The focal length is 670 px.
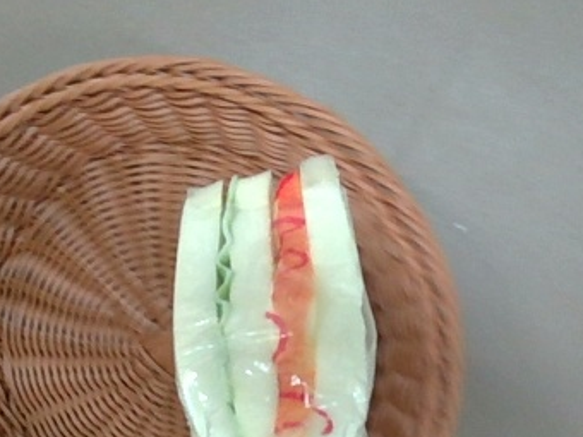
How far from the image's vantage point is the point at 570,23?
0.347m

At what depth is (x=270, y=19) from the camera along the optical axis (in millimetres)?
364

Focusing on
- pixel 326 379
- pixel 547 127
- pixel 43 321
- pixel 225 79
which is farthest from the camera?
pixel 43 321

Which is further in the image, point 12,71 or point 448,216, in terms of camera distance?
point 12,71

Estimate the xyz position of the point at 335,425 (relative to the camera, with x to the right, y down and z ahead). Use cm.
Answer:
(0.9, 4.4, 13.6)

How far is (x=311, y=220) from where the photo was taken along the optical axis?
17.5cm

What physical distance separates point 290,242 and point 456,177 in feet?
0.682

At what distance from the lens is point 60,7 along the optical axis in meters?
0.377

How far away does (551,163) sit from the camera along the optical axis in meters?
0.351

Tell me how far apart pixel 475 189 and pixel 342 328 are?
22.6 centimetres

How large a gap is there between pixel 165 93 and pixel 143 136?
4.1 cm

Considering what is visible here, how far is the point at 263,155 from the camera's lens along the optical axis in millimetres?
346

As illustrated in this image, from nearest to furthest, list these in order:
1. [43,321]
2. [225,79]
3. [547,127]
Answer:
[225,79]
[547,127]
[43,321]

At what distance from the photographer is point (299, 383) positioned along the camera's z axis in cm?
14.3

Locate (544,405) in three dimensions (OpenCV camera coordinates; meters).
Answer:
(0.142, 0.104, 0.356)

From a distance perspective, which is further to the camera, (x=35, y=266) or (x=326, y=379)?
(x=35, y=266)

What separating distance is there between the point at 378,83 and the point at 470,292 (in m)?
0.123

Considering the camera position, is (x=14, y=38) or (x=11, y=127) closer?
(x=11, y=127)

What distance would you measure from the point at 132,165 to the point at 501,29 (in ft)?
0.674

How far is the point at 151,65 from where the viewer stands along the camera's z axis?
314 millimetres

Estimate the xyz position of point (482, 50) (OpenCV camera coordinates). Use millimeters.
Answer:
(100, -87, 353)

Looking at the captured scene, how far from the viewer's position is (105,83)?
1.036 feet
